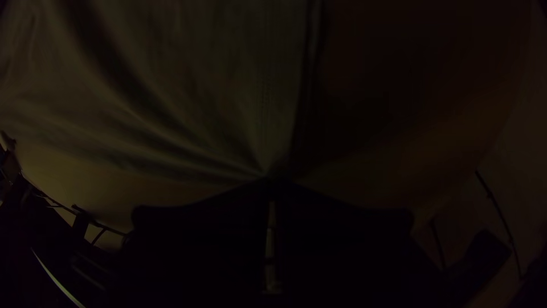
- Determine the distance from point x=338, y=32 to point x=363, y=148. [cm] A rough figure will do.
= 7
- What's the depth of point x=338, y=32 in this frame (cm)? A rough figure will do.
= 7
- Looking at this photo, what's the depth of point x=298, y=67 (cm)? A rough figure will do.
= 7
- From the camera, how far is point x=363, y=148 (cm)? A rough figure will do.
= 11
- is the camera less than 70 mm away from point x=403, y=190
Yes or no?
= No.
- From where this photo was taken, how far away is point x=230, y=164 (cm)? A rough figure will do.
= 9
